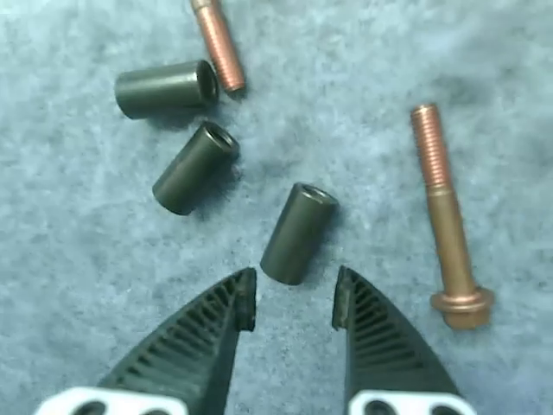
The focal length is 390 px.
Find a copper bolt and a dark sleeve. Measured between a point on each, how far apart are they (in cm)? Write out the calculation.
Copper bolt: at (445, 216), depth ≈ 12.8 cm
Dark sleeve: at (298, 233), depth ≈ 13.7 cm
Gap across the image ≈ 4.8 cm
Depth gap = 13.7 − 12.8 = 0.9 cm
Total distance = √(gap across the image² + depth gap²) = √(4.8² + 0.9²) = 4.9 cm
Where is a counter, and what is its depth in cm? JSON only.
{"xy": [78, 259], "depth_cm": 18.2}
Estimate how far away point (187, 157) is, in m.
0.142
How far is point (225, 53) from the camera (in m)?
0.140
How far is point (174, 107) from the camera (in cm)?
14.3
